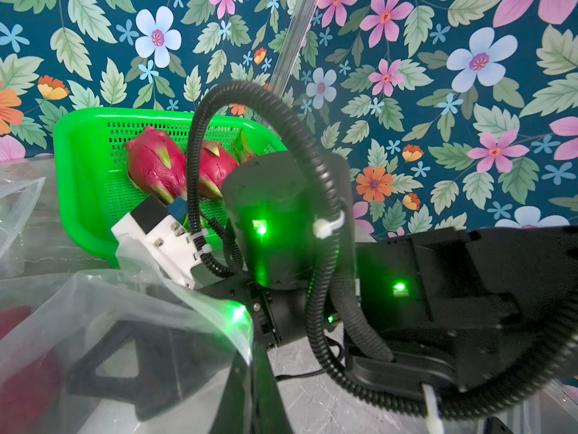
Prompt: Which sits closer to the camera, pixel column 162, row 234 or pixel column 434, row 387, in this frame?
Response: pixel column 434, row 387

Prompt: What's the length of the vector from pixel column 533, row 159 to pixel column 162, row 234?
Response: 0.60 meters

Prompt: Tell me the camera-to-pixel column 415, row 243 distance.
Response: 0.15 meters

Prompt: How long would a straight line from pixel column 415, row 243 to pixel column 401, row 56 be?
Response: 0.53 meters

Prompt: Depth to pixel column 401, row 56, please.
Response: 0.53 meters

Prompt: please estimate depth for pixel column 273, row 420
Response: 0.06 meters

